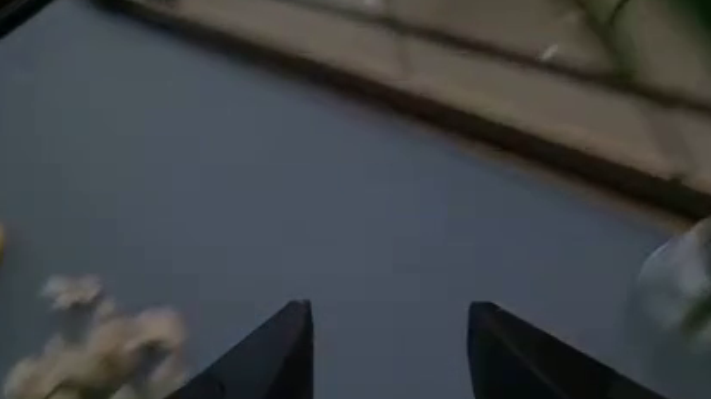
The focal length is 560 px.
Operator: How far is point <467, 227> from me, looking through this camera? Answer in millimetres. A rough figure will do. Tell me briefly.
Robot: The camera is 366 mm from point <467, 227>.
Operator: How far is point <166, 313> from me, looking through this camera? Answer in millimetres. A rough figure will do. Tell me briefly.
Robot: The camera is 369 mm from point <166, 313>.
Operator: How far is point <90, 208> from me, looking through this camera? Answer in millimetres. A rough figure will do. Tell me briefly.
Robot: The camera is 450 mm from point <90, 208>.
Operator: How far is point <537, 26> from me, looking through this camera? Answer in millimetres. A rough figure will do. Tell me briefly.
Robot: The camera is 1816 mm from point <537, 26>.
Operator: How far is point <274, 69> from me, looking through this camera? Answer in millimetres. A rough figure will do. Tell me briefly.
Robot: The camera is 517 mm from point <274, 69>.
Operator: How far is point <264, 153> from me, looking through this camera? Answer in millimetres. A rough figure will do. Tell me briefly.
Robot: The camera is 450 mm from point <264, 153>.
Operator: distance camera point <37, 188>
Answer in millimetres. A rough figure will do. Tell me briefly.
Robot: It's about 479 mm away.
